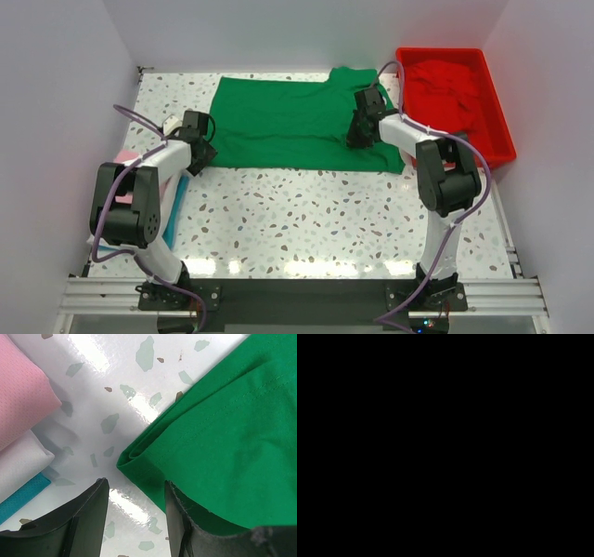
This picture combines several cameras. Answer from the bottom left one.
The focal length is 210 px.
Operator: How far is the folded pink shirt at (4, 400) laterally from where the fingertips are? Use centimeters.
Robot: left: 5.3
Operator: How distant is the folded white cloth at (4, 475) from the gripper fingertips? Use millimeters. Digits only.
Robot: 78
